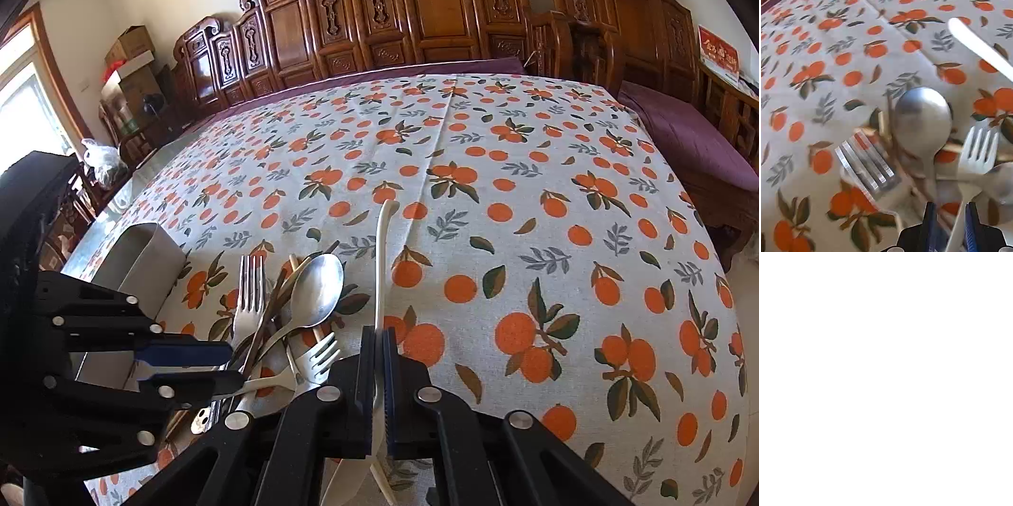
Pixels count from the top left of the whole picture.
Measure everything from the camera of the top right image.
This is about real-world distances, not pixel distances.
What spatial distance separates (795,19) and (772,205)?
0.311 metres

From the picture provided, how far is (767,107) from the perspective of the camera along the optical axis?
9.91 inches

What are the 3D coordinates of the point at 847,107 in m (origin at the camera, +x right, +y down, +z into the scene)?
(-0.038, -0.017, 0.211)

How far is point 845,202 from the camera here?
167 mm

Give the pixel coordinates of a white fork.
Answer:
[952, 234]

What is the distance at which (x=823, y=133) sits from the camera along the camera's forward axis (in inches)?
8.03

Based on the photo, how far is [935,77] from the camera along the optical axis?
7.94 inches

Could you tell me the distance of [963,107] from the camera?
178mm

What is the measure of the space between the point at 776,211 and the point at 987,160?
0.186 m

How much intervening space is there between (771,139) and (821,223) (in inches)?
4.42

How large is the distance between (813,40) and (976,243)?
307 mm

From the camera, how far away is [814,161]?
192mm

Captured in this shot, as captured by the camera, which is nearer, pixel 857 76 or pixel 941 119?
pixel 941 119

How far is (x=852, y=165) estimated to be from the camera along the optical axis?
163 mm

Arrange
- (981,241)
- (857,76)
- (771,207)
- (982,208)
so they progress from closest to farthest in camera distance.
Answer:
1. (981,241)
2. (982,208)
3. (771,207)
4. (857,76)

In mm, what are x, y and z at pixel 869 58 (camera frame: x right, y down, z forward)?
(-21, -71, 237)

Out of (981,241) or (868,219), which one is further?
(868,219)

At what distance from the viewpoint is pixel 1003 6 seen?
240 mm
